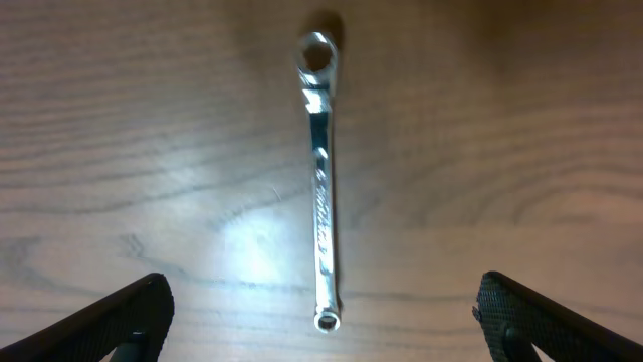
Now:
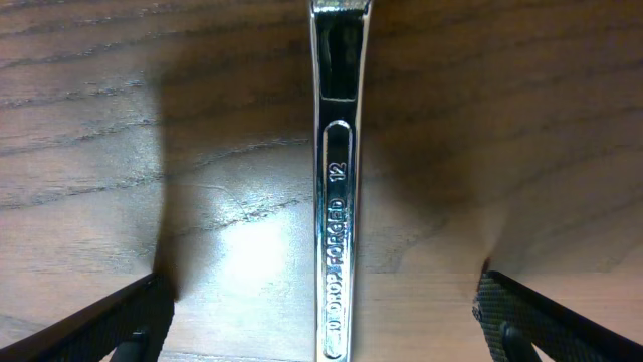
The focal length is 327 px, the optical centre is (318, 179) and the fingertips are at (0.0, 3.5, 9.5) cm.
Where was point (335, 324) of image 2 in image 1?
[324, 270]
